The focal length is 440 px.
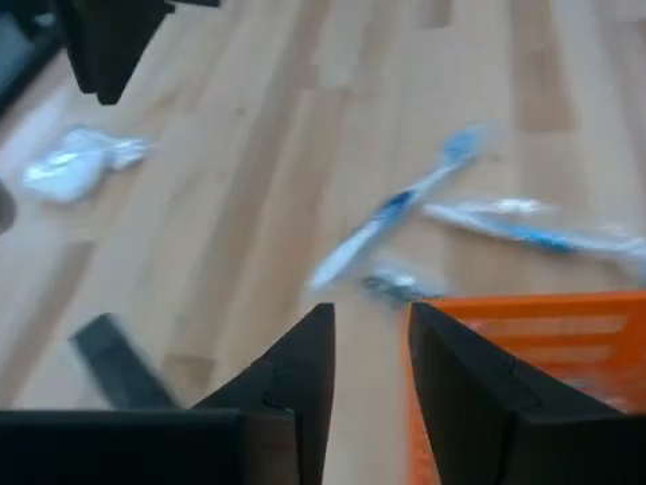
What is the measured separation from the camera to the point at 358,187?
32.9 cm

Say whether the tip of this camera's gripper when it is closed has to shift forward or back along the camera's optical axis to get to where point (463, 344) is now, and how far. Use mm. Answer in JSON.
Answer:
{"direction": "back", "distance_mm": 30}

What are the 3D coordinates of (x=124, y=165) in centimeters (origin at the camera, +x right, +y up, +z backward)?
(-18.3, 7.1, -40.7)

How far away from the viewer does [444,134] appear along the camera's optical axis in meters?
0.342

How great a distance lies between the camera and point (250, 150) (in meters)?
0.381

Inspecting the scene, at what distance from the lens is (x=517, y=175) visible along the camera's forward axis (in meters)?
0.302

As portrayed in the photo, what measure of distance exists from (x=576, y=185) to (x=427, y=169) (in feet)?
0.334

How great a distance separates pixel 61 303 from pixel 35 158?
7.91 inches

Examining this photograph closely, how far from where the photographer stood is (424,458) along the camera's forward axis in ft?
0.593

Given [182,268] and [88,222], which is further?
[88,222]

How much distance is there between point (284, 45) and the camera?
471mm

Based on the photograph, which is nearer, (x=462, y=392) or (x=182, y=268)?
(x=462, y=392)

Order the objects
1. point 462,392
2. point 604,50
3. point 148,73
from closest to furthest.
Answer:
point 462,392, point 604,50, point 148,73

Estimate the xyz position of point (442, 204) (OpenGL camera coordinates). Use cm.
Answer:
(8.3, 2.7, -30.3)

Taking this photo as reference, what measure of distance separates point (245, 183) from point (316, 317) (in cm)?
27.8

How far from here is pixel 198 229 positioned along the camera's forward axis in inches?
13.45

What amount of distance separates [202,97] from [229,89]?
0.094 feet

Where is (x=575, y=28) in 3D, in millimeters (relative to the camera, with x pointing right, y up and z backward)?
(227, 192, -382)

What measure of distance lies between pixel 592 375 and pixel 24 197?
471 mm

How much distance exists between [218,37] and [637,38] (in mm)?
423

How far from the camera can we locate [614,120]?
0.312 meters

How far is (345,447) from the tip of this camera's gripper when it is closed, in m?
0.148

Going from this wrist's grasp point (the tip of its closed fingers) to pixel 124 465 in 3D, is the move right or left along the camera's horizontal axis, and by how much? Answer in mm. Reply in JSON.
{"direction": "left", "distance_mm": 30}

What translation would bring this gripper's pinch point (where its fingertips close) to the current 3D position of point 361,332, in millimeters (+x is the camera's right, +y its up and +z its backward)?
(9, -34, -154)

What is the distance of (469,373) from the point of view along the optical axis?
68 millimetres

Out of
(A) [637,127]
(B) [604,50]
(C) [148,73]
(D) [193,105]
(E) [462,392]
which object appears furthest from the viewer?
(C) [148,73]

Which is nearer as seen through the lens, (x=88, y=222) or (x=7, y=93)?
(x=88, y=222)
